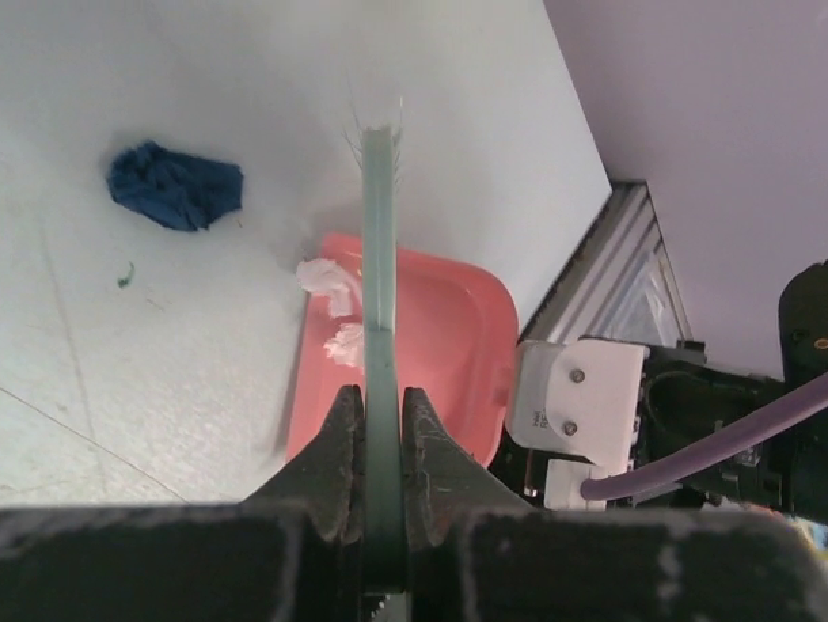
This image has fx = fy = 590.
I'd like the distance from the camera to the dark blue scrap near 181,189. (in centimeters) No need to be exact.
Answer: 27
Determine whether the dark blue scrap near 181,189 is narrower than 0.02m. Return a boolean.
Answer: False
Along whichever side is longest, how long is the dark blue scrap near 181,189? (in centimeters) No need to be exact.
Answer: 6
